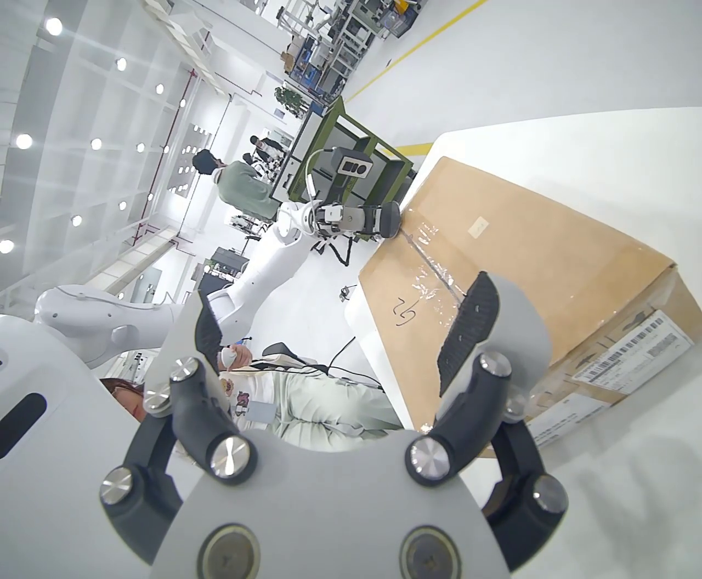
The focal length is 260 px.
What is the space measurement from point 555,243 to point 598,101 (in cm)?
146.6

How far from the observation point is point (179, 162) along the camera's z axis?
5.943m

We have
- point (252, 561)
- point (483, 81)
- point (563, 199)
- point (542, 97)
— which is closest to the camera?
point (252, 561)

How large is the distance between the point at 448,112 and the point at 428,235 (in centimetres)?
222.8

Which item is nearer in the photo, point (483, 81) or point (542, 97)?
point (542, 97)

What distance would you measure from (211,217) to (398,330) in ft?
21.614

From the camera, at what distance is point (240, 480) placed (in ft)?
0.175

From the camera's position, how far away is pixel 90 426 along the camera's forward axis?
0.860ft

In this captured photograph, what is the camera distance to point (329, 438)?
0.843 m

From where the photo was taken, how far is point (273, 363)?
1.065 meters

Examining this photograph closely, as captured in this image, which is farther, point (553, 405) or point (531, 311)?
point (553, 405)

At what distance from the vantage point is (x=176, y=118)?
18.930 feet

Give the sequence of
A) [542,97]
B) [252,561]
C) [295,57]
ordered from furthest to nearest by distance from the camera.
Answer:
[295,57]
[542,97]
[252,561]

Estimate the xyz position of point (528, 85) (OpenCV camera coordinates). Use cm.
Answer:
(108.9, -113.4, 140.2)

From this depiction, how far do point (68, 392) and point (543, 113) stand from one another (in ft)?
6.333

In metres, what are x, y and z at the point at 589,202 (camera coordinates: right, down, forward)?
(0.334, -0.105, 0.327)

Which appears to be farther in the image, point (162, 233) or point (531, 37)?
point (162, 233)

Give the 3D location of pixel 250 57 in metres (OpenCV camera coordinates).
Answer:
(-1.862, -4.623, 5.169)

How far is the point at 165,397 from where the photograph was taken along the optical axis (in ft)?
0.245

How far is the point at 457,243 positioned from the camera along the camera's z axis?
0.293 metres

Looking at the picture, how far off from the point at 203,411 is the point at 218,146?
7.391 meters

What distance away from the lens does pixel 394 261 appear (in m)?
0.403

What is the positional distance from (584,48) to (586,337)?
1906 mm
